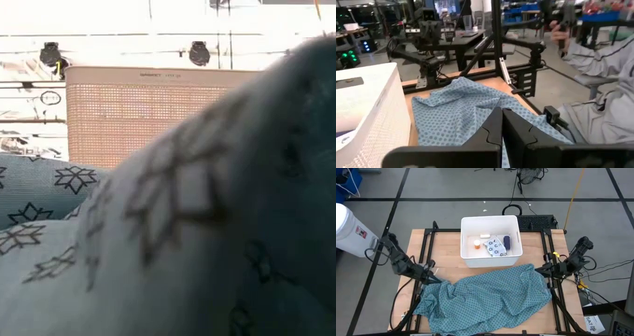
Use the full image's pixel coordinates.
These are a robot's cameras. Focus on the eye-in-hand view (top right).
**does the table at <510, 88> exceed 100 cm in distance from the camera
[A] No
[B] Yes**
[A] No

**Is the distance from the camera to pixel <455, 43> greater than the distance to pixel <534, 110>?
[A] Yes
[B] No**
[A] Yes

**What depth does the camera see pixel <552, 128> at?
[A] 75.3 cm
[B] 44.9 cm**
[B] 44.9 cm

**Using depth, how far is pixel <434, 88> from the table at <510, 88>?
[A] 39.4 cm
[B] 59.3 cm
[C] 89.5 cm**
[A] 39.4 cm

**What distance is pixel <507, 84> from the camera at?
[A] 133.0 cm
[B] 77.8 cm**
[B] 77.8 cm

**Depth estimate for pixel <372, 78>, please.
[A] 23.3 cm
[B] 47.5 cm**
[B] 47.5 cm

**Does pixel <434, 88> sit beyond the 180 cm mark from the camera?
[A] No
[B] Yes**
[A] No

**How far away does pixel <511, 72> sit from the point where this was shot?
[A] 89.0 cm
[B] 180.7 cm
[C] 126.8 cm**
[A] 89.0 cm

